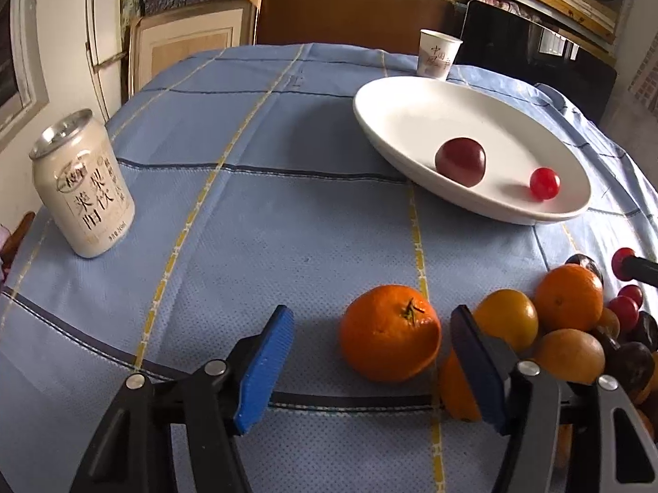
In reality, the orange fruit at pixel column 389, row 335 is 4.4 cm wide.
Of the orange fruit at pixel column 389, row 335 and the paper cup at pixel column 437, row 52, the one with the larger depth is the paper cup.
